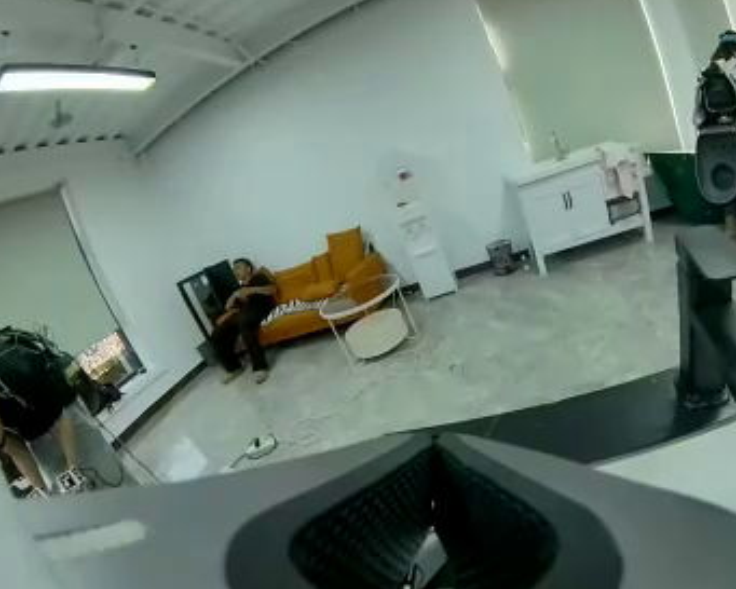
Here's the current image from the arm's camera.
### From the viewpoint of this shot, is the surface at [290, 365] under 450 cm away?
yes

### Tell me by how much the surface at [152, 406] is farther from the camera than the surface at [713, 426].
290 cm

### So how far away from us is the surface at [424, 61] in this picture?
230 cm

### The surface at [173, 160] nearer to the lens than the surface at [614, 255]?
no

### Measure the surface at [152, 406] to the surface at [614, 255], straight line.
444 cm

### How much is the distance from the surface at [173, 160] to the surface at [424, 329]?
332 cm

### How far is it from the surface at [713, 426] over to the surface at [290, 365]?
283 cm

